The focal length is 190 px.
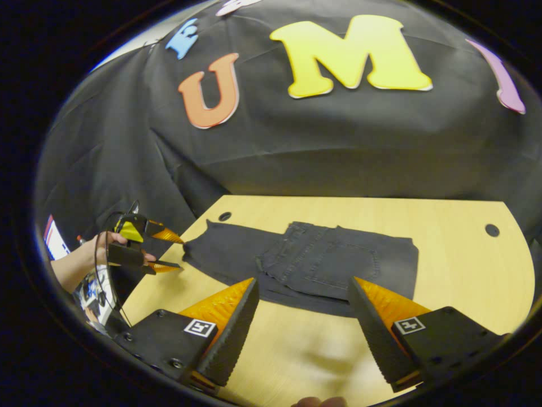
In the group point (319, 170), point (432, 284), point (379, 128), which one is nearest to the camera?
point (432, 284)

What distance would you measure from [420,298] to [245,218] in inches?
22.23

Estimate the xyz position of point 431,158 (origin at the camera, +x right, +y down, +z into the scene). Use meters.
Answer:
(0.401, -0.138, 0.315)

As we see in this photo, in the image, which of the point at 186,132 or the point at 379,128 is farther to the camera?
the point at 186,132

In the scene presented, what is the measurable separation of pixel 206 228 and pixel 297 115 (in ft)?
1.703

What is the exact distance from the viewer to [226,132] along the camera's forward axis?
0.589 meters

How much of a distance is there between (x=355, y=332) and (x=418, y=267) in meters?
0.196

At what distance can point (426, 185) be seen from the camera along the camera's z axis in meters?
0.366

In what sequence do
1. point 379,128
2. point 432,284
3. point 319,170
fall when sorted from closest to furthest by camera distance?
point 432,284 → point 379,128 → point 319,170

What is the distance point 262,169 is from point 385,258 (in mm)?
493

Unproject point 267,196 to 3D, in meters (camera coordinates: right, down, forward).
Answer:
(-0.013, -0.031, 0.703)

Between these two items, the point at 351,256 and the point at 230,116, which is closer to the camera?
the point at 351,256

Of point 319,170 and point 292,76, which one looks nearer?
point 292,76

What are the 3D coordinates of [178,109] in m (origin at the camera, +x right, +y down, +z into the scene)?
(-0.426, -0.456, 0.613)

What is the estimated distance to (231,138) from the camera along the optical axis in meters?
0.596

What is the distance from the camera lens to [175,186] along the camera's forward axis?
873mm

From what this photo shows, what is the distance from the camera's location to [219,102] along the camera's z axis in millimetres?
522

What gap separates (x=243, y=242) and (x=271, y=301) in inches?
7.85

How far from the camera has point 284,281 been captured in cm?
31.0

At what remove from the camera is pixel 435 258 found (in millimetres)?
248

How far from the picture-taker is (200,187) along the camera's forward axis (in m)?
0.874

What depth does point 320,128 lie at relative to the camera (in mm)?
434

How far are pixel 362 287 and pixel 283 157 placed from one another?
49.7 centimetres
